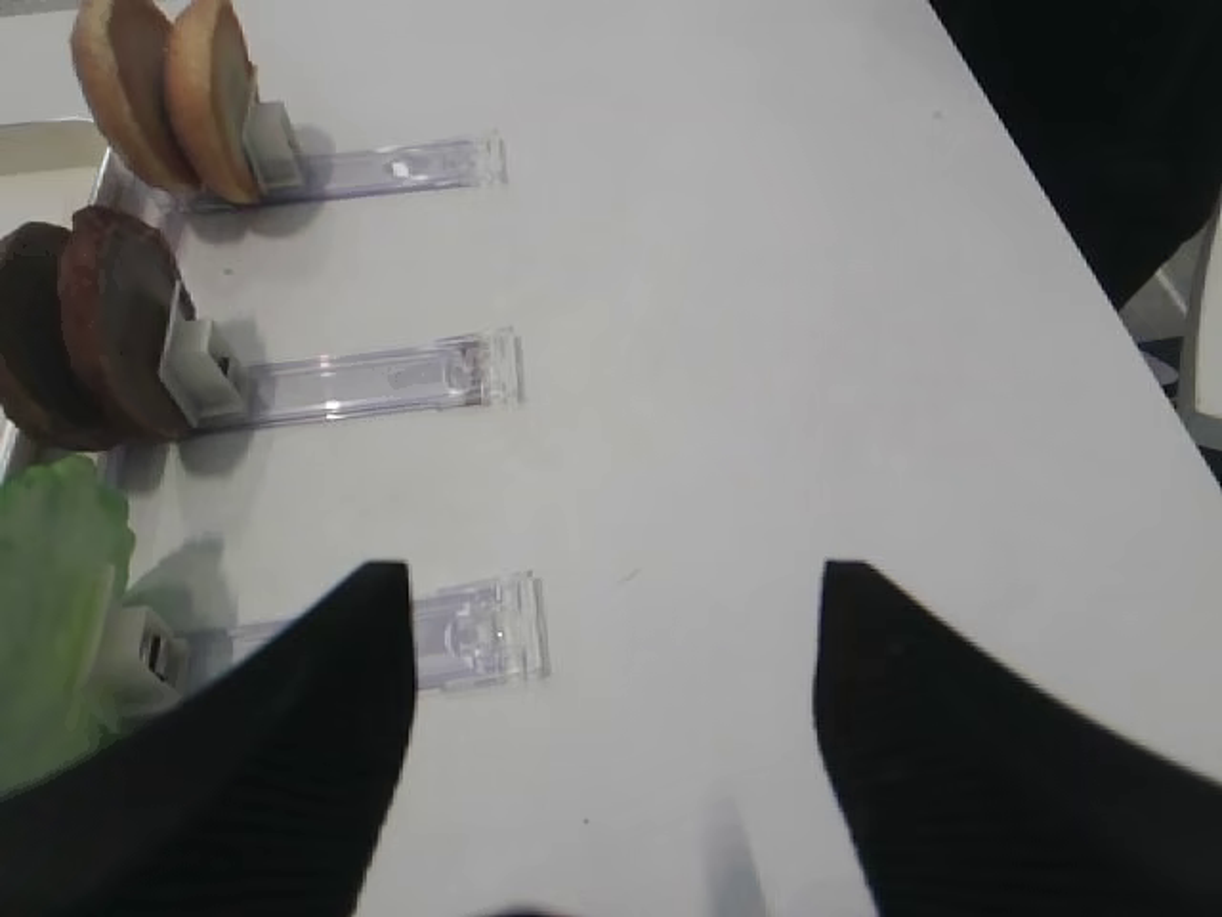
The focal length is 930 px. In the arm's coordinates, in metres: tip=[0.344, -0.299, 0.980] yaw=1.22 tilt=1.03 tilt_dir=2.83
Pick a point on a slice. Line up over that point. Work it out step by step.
Slice: at (121, 37)
Where the gripper would land: (643, 904)
Offset right in the picture ≈ -0.194 m
Offset up in the picture ≈ 0.283 m
Picture right, in the arm's axes = (cos(yaw), sin(yaw)) = (cos(1.22), sin(1.22)) = (0.344, 0.939)
Picture up, in the arm's axes = (-sin(yaw), cos(yaw)) = (-0.939, 0.344)
Move = offset right × picture right + offset up × picture up = -0.194 × (0.344, 0.939) + 0.283 × (-0.939, 0.344) = (-0.332, -0.085) m
Target = tip + move = (0.344, -0.299) + (-0.332, -0.085) = (0.012, -0.384) m
Distance to move = √((-0.332)² + (-0.085)²) = 0.343 m
Already lined up (within 0.02 m)? 0.343 ≥ 0.02, so no
